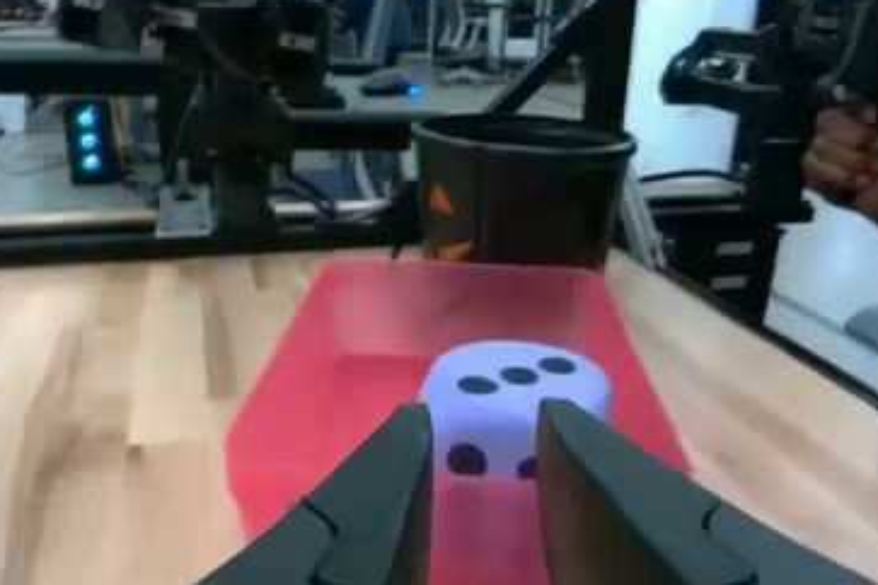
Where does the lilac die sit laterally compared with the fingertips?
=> 2 centimeters right
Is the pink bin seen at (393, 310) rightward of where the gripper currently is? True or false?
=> false
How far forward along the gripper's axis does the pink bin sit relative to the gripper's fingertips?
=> roughly 40 centimeters
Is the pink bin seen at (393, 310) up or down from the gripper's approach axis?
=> down
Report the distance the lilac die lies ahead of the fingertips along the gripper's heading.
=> roughly 21 centimeters
